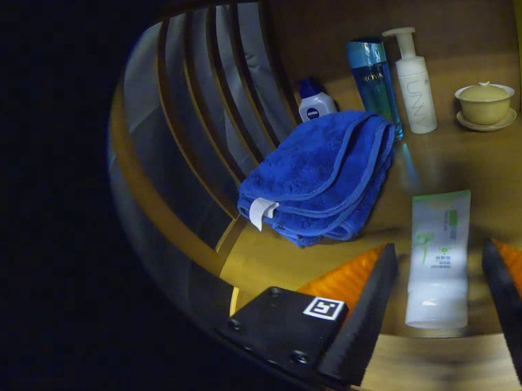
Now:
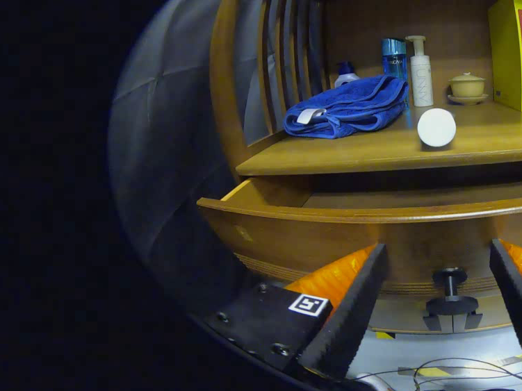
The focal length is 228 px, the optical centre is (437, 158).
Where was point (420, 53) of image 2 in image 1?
[409, 55]
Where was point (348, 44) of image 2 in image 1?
[306, 50]
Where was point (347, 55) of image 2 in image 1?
[308, 66]
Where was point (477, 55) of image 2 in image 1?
[497, 49]
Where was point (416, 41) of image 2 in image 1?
[401, 36]
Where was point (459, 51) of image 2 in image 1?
[469, 43]
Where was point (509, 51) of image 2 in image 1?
out of view
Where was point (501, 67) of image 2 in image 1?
out of view
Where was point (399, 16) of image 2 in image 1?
out of view
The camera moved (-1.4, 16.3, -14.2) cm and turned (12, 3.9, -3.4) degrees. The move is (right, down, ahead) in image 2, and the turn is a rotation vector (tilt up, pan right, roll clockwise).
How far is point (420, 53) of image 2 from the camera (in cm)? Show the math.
Match in image 1: (409, 55)
Lens distortion: too large to triangulate
Depth by eye ≈ 45.8 cm
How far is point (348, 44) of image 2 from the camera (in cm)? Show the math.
Match in image 1: (306, 50)
Lens distortion: too large to triangulate
Depth by eye ≈ 46.4 cm
